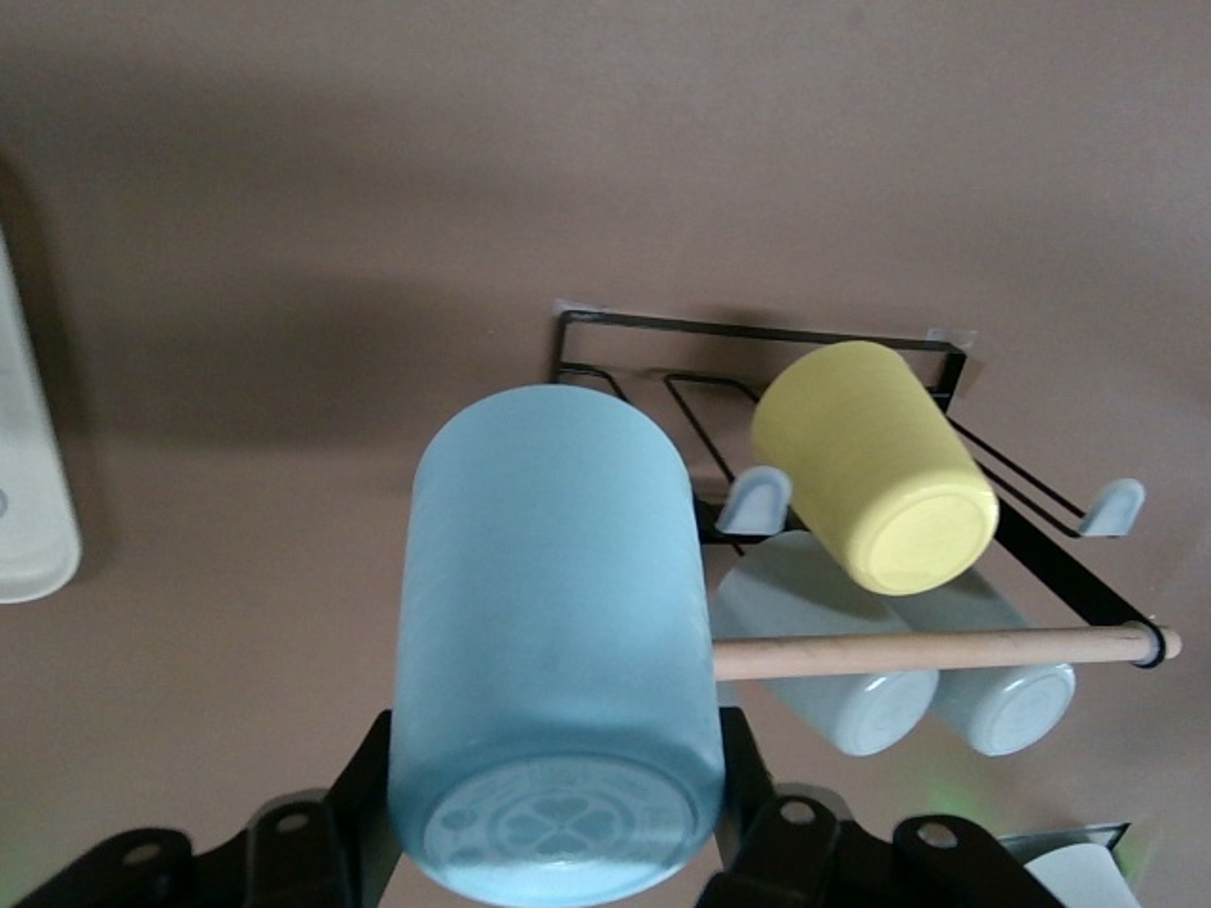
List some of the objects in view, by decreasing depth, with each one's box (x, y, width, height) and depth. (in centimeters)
white plastic object: [925, 327, 51, 25]; 41.7 cm
white plastic object: [0, 236, 81, 367]; 35.4 cm
white plastic object: [711, 532, 228, 223]; 32.6 cm
black metal rack: [549, 308, 624, 360]; 31.5 cm
white plastic object: [889, 571, 188, 186]; 31.0 cm
white plastic object: [1079, 479, 68, 58]; 27.2 cm
white plastic object: [717, 465, 76, 70]; 26.9 cm
yellow cup: [753, 340, 244, 256]; 25.1 cm

